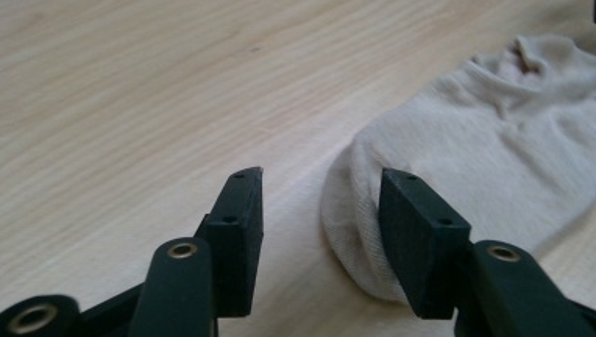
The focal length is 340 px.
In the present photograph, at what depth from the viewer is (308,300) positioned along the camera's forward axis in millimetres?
125

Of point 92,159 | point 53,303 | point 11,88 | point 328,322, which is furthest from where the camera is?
point 11,88

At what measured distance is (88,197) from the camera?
0.472 ft

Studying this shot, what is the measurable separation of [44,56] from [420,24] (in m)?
0.235

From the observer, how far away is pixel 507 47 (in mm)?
211

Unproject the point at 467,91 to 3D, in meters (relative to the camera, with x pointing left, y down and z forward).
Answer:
(-0.090, -0.041, 0.184)

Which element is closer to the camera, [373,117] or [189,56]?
[373,117]

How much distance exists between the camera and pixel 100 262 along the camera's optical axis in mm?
129

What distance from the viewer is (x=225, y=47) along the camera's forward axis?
0.205 meters

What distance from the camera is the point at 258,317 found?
0.121 metres

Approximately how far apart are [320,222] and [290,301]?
35 millimetres

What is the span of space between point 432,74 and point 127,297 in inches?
7.62

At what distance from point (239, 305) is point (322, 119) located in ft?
0.383

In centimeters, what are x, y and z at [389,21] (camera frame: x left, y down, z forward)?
(-6.1, -9.8, 22.9)

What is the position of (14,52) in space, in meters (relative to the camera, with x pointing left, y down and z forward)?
(0.167, -0.069, 0.193)

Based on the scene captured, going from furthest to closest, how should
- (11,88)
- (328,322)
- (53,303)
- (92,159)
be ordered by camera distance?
(11,88)
(92,159)
(328,322)
(53,303)

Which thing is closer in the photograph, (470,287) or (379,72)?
(470,287)

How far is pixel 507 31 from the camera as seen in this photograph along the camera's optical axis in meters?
0.227

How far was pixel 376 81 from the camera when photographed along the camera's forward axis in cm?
19.4

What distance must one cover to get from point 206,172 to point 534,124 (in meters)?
0.162

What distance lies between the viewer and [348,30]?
0.724ft

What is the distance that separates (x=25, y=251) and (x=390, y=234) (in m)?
0.139

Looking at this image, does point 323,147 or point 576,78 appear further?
point 576,78
